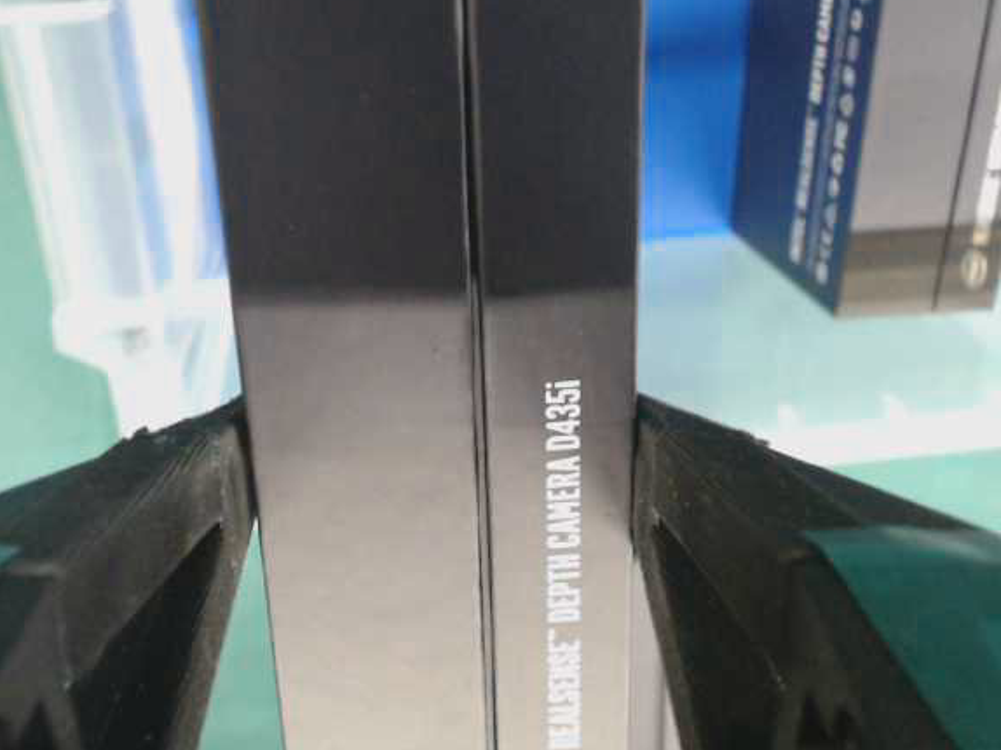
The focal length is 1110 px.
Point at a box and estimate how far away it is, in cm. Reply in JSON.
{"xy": [557, 42], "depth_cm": 13.7}
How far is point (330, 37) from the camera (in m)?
0.136
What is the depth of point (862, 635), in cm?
9.2
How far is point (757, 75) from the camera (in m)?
0.383
